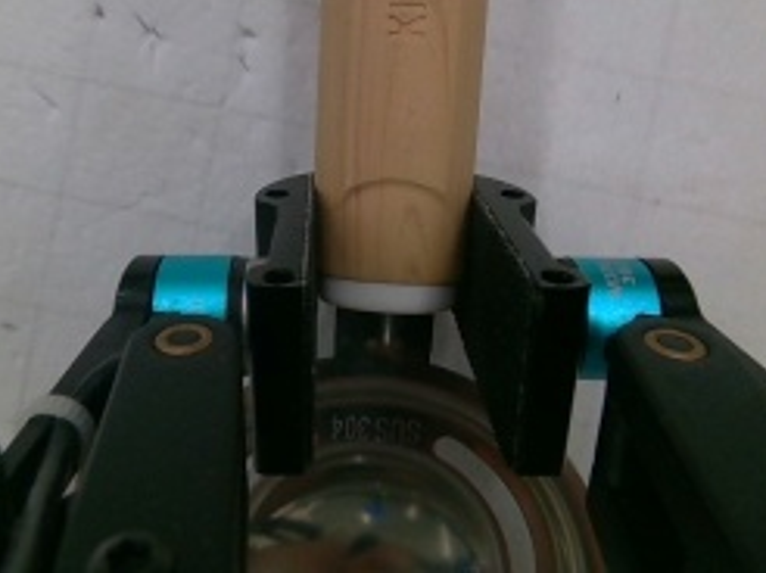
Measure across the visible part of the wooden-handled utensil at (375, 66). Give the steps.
True size ≈ 1.9 cm
Opposite edges: (318, 63), (480, 72)
Apparent size = √((480 - 318)² + (72 - 63)²) = 162 px
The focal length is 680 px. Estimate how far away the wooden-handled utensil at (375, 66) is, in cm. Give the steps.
Depth = focal length × true size / apparent size = 680 × 1.9 / 162 = 8.0 cm
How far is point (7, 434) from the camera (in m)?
0.114
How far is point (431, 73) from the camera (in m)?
0.077
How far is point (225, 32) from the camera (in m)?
0.113
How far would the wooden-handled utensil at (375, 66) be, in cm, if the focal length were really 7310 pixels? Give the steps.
Depth = focal length × true size / apparent size = 7310 × 1.9 / 162 = 85.7 cm
